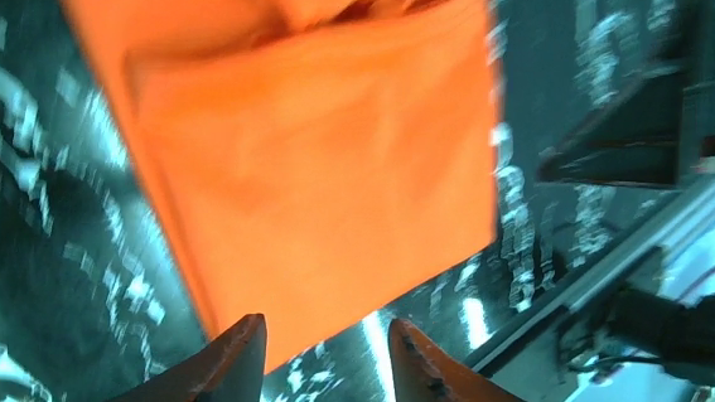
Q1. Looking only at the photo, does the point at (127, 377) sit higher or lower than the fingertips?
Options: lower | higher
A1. lower

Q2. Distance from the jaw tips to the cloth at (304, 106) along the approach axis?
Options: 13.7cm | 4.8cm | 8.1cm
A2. 13.7cm

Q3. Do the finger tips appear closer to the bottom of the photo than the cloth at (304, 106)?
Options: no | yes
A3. yes

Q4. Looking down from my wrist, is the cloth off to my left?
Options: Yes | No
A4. Yes

